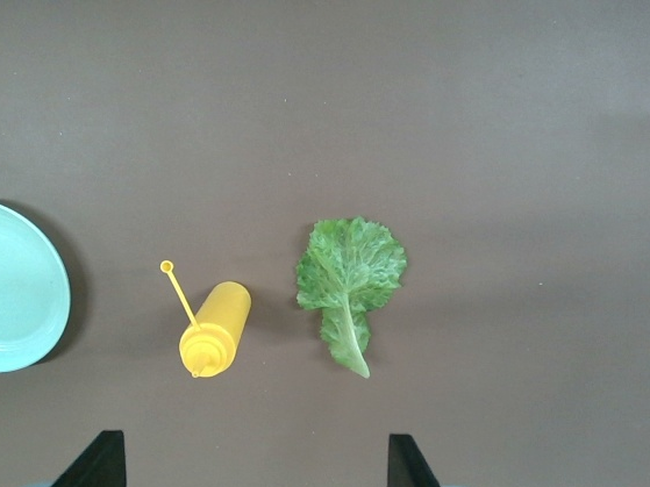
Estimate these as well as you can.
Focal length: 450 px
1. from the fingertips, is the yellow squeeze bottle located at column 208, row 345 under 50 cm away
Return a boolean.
True
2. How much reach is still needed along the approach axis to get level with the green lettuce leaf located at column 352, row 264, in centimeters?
32.5
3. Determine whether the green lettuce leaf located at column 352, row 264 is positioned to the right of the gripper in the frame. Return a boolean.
True
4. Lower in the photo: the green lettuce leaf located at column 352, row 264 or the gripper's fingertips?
The gripper's fingertips
